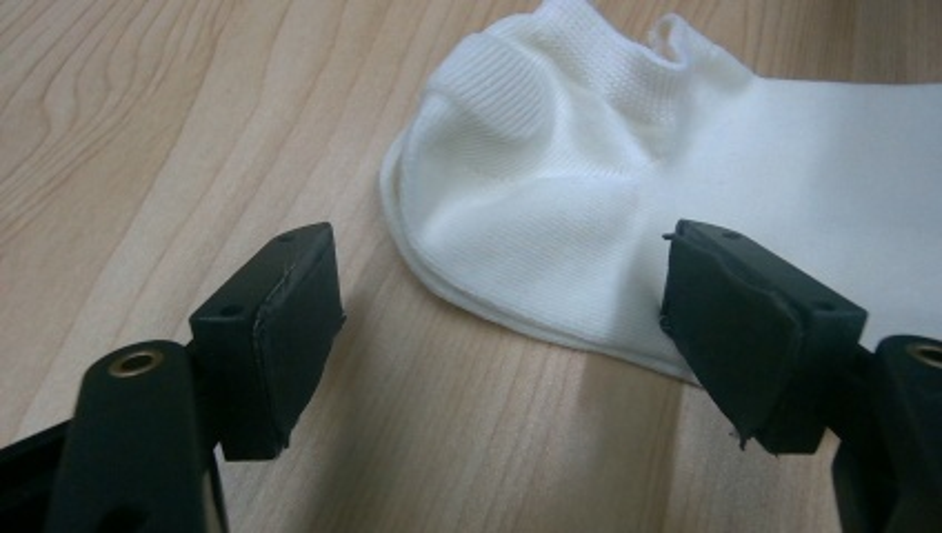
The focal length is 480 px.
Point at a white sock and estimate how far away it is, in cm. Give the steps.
Position in the image: (583, 138)
Opposite edges: (633, 360), (715, 48)
Span in the image = √((715 − 633)² + (360 − 48)²) = 323 px
Real span ≈ 7.5 cm
Depth = focal length × real span / span in the image = 480 × 7.5 / 323 = 11.1 cm
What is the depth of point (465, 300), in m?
0.10
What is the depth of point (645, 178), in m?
0.11
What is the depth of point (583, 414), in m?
0.10
